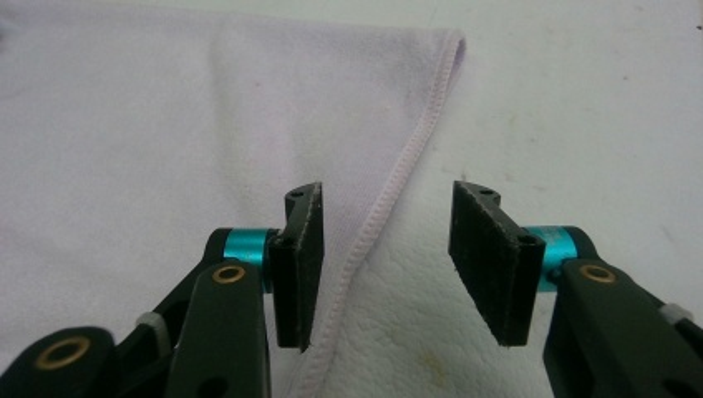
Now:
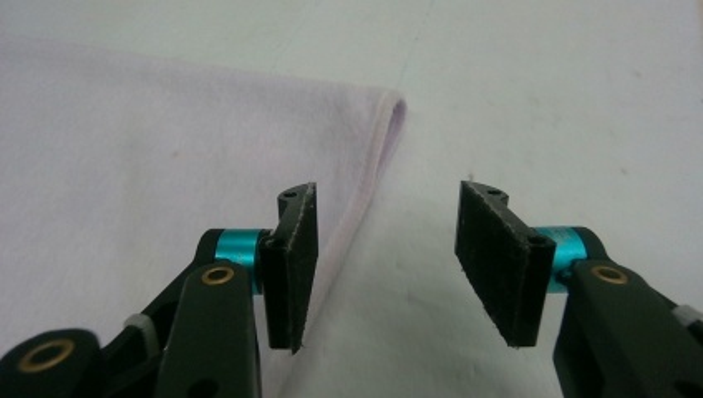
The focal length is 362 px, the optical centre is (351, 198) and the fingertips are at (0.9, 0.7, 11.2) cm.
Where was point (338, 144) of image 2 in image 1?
[408, 76]
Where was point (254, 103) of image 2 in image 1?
[326, 47]
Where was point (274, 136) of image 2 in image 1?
[345, 74]
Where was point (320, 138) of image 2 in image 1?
[390, 72]
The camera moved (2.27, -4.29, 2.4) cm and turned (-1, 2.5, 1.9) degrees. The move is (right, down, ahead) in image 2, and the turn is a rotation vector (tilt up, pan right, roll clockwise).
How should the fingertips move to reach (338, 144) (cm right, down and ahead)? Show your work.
Match in image 1: (408, 76)
Lens distortion: small
With the camera's turn undone = (408, 76) rotated by (1, -2.5, -1.9) degrees = (388, 68)
Shift in y = 68 - 144 = -76 px
Pixels from centre = 68 - 198 = -130 px
Depth = (focal length * move down - pixels from centre * move ahead) / shift = (362 * (-4.29) - (-130) * 2.4) / (-76) = (-1552.98 - (-312)) / (-76) = -1240.98 / (-76) = 16.3 cm
Right of the camera = (x - centre x) * depth / focal length = (338 - 351) * 16.3 / 362 = -0.6 cm
Down from the camera = (y - centre y) * depth / focal length = (144 - 198) * 16.3 / 362 = -2.4 cm
From the fingertips = (right, down, depth) - fingertips = (-0.6, -2.4, 16.3) - (0.9, 0.7, 11.2) = (-1.5, -3.1, 5.1) cm
Would closing now pinch that exact spot? no
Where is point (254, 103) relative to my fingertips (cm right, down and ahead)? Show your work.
Match in image 1: (326, 47)
Lens distortion: small
With the camera's turn undone = (326, 47) rotated by (1, -2.5, -1.9) degrees = (305, 40)
Shift in y = 40 - 103 = -63 px
Pixels from centre = 40 - 198 = -158 px
Depth = (focal length * move down - pixels from centre * move ahead) / shift = (362 * (-4.29) - (-158) * 2.4) / (-63) = (-1552.98 - (-379.2)) / (-63) = -1173.78 / (-63) = 18.6 cm
Right of the camera = (x - centre x) * depth / focal length = (254 - 351) * 18.6 / 362 = -5.0 cm
Down from the camera = (y - centre y) * depth / focal length = (103 - 198) * 18.6 / 362 = -4.9 cm
From the fingertips = (right, down, depth) - fingertips = (-5.0, -4.9, 18.6) - (0.9, 0.7, 11.2) = (-5.9, -5.6, 7.4) cm
Would closing now pinch that exact spot? no
